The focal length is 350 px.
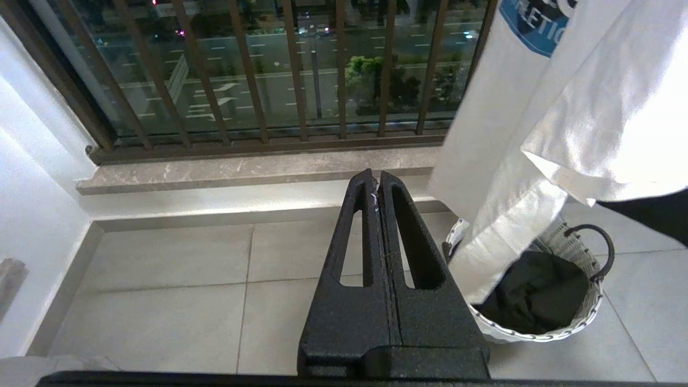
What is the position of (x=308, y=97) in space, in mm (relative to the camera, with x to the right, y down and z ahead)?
(-111, -294, 1079)

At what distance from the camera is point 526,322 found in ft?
2.772

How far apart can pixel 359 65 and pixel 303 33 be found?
18.1 cm

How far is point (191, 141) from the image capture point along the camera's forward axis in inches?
45.37

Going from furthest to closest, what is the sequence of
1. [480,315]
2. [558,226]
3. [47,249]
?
[47,249] → [558,226] → [480,315]

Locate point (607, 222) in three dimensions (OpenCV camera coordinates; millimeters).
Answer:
(1006, 116, 1345)

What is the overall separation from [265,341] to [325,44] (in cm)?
89.0

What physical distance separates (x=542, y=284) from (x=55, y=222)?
1.440 meters

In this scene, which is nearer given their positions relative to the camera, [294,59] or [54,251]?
[294,59]

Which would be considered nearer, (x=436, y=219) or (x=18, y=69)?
(x=18, y=69)

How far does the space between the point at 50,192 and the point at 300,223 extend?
804 millimetres

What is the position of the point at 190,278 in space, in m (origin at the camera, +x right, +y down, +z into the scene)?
(-0.535, 0.295, 1.210)

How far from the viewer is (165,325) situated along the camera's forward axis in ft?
3.637

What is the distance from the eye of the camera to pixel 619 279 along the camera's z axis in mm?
1204

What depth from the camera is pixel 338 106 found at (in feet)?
3.641

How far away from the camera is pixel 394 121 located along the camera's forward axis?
3.854 feet

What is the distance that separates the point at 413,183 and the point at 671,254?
0.975m

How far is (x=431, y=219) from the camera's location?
52.59 inches

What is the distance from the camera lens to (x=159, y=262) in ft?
4.091

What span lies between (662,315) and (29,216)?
1.982m

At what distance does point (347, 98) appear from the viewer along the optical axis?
1.093 meters

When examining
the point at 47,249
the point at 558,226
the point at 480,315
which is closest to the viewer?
the point at 480,315

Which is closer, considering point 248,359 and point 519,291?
point 519,291
